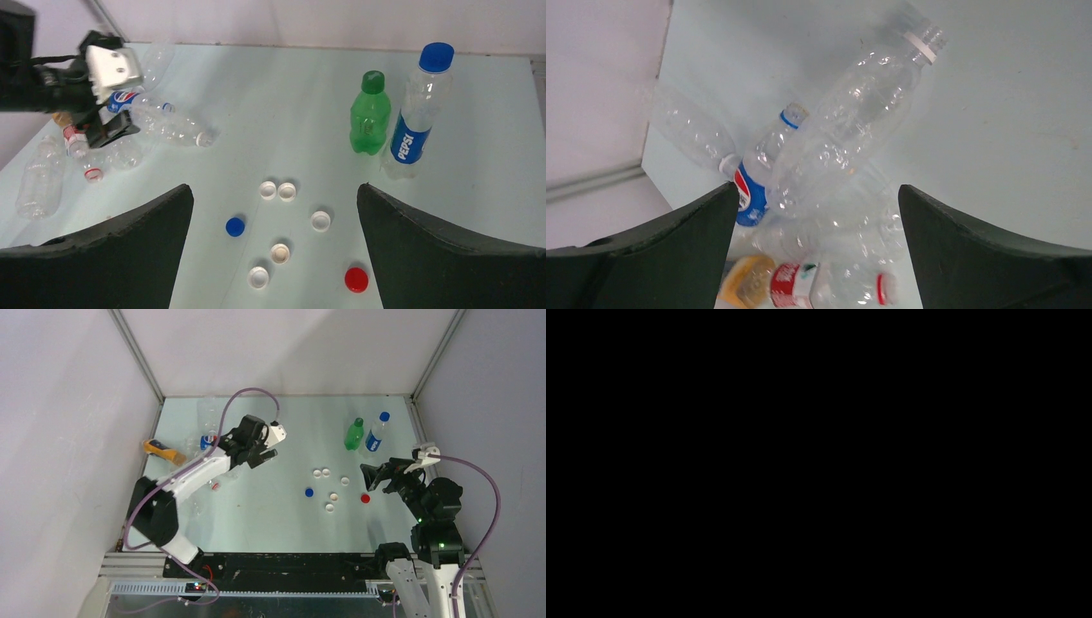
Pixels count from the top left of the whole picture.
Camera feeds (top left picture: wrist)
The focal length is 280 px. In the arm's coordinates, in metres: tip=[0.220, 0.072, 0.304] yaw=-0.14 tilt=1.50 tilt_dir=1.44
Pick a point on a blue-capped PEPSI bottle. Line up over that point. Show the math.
Blue-capped PEPSI bottle: at (418, 109)
Going straight down, the gripper lands at: (320, 287)
Gap right in the image ~ 0.145 m
Gap up in the image ~ 0.157 m
Image right, in the arm's axes = (cos(yaw), sin(yaw)) = (cos(-0.14), sin(-0.14)) = (0.990, -0.140)
Image up, in the arm's axes = (-sin(yaw), cos(yaw)) = (0.140, 0.990)
Move = gap right * image right + gap up * image up = 0.145 * (0.990, -0.140) + 0.157 * (0.140, 0.990) = (0.166, 0.135) m
Goal = tip + move = (0.220, 0.072) + (0.166, 0.135) = (0.386, 0.207) m
Distance to move = sqrt(0.166**2 + 0.135**2) = 0.214 m
Already lined up (within 0.02 m)? 0.214 >= 0.02, so no
